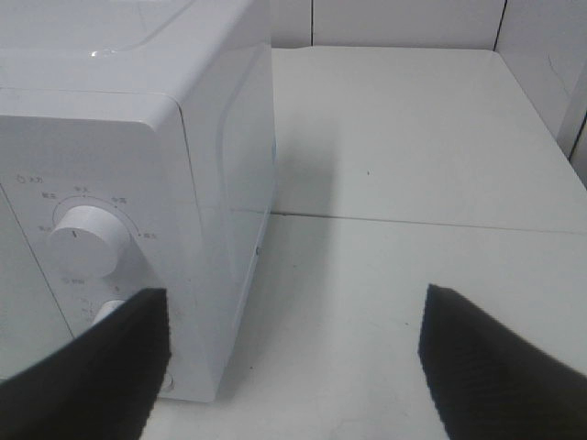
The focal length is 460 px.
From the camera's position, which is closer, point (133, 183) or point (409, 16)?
point (133, 183)

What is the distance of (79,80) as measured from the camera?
0.822 feet

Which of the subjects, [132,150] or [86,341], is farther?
[132,150]

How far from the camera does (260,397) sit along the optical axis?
0.377m

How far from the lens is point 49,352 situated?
1.114 feet

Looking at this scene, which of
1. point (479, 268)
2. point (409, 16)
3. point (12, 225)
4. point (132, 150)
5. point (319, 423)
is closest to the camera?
point (132, 150)

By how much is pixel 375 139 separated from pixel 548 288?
1.058 ft

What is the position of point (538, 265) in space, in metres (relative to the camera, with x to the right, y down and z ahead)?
(0.265, 0.069, 0.499)

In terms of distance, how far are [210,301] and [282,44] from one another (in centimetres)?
79.8

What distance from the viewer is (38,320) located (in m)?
0.317

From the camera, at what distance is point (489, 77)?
882mm

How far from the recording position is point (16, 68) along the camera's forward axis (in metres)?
0.264

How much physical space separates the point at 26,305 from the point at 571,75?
73.0cm

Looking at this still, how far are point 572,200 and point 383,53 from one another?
0.531 m

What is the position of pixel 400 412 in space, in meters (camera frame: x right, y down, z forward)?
(0.085, 0.167, 0.366)

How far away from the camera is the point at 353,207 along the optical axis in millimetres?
570

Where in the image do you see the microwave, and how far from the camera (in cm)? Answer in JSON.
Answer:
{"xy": [137, 138], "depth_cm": 22.1}

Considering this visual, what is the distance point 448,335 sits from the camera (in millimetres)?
102
